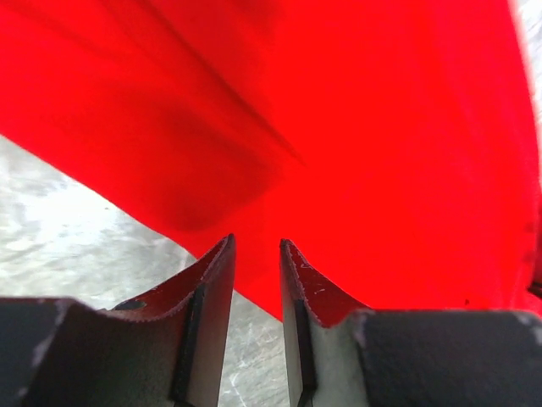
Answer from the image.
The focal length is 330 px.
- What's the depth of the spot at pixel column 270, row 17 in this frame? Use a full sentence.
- Relative to the camera, the spot at pixel column 270, row 17 sits at a depth of 0.152 meters.
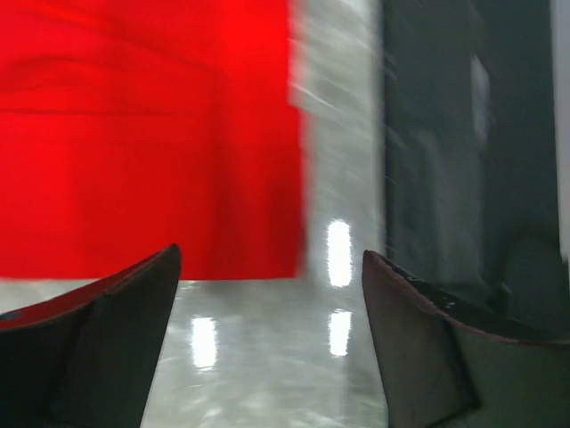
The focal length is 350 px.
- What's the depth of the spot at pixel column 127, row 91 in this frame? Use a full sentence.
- Relative to the camera, the spot at pixel column 127, row 91 sits at a depth of 0.224 meters.
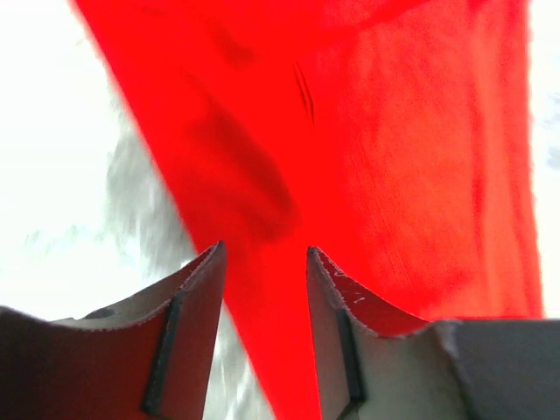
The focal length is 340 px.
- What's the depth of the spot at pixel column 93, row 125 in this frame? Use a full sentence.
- Relative to the camera, the spot at pixel column 93, row 125 sits at a depth of 0.149 meters.
